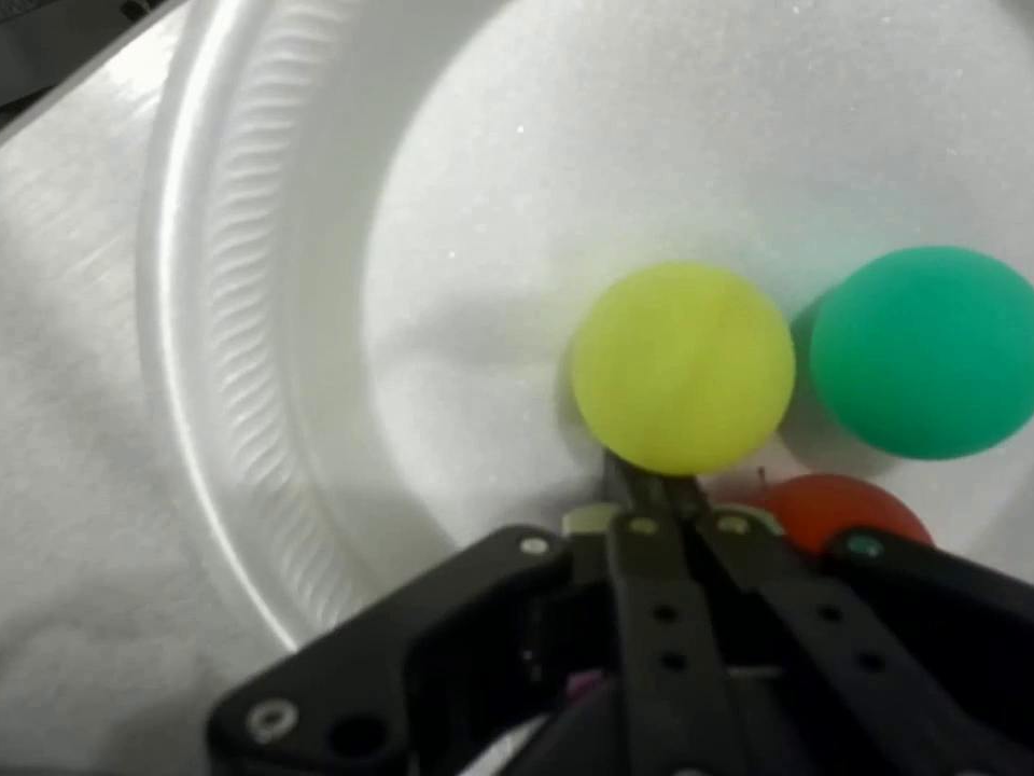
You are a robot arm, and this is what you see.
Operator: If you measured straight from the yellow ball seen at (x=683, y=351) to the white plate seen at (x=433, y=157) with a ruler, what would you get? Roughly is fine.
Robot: Approx. 62 mm.
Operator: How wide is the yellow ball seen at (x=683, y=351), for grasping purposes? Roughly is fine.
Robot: Approx. 40 mm.
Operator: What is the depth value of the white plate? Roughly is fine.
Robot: Approx. 155 mm.
